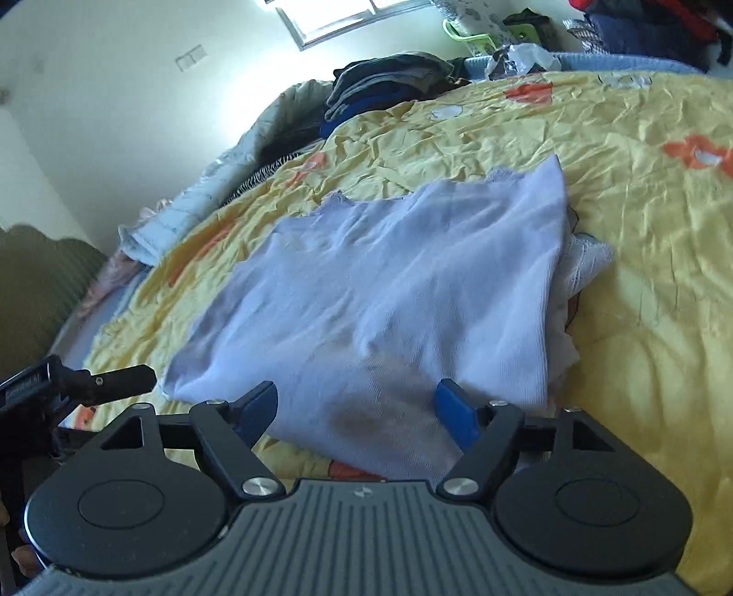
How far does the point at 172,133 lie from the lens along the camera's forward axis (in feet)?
5.265

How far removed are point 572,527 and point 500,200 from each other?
0.788 ft

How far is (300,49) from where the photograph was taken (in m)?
1.592

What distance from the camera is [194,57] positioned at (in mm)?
1409

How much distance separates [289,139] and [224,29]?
1388mm

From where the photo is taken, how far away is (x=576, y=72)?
0.417 meters

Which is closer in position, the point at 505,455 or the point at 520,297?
the point at 505,455

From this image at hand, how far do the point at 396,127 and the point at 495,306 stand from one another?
42.6 centimetres

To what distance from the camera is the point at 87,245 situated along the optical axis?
1594 millimetres

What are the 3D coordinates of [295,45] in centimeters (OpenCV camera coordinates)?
(-39.9, -157.0, 157.0)

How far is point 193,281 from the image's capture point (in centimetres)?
47.4

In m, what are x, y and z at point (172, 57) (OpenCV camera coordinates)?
(-1.101, -1.462, 1.354)

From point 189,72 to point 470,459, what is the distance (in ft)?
7.293

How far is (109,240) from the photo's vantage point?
1.747 m

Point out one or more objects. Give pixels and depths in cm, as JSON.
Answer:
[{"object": "folded pale lavender garment", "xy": [394, 294], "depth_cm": 21.2}, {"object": "grey quilt", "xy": [238, 170], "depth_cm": 88.1}, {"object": "yellow bedspread", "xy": [642, 193], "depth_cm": 17.8}]

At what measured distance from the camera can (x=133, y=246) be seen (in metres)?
0.929

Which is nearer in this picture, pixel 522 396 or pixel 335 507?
pixel 335 507

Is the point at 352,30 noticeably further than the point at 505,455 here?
Yes
